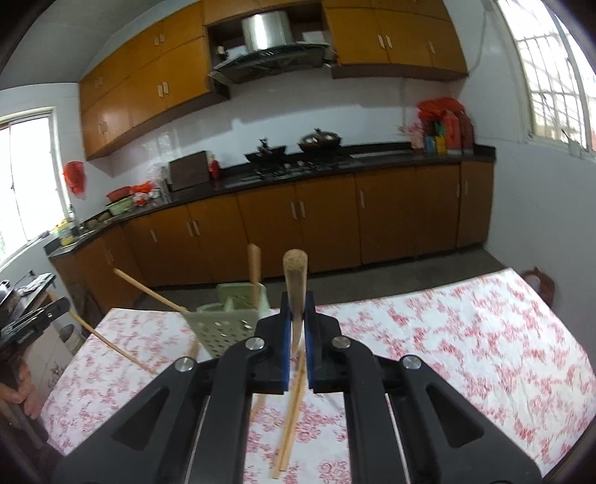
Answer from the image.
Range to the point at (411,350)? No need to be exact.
About 33 cm.

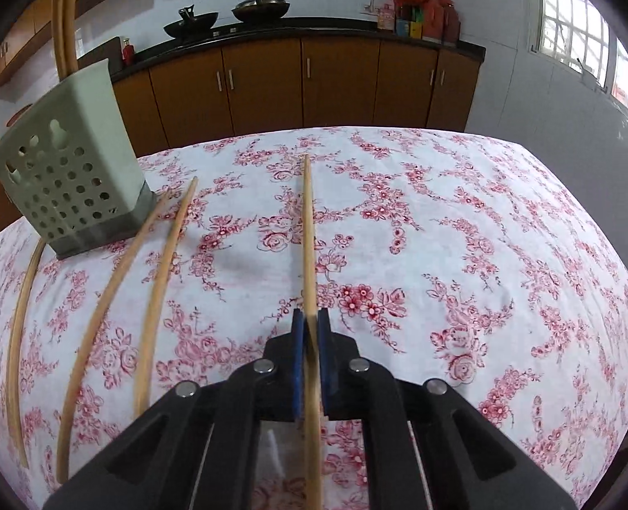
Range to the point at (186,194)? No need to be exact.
About 21 cm.

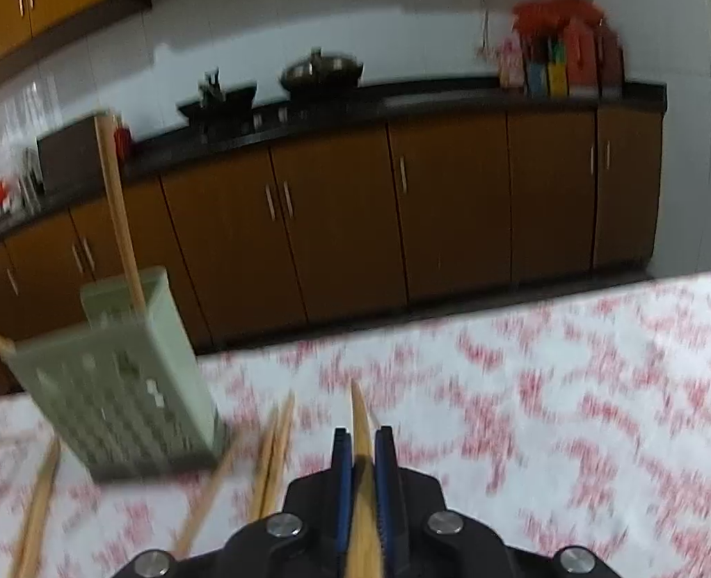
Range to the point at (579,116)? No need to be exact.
About 134 cm.

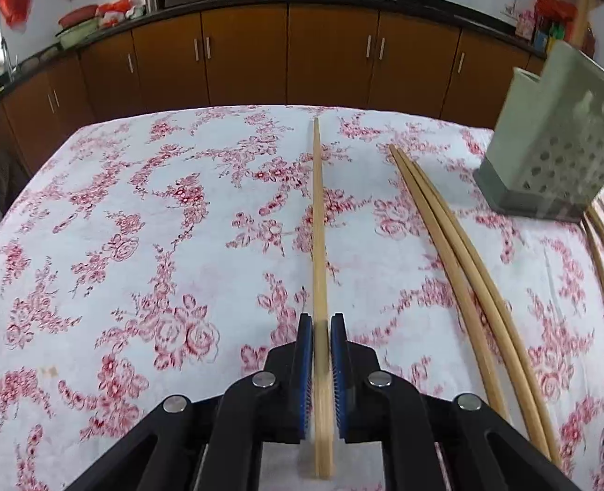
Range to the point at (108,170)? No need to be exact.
About 22 cm.

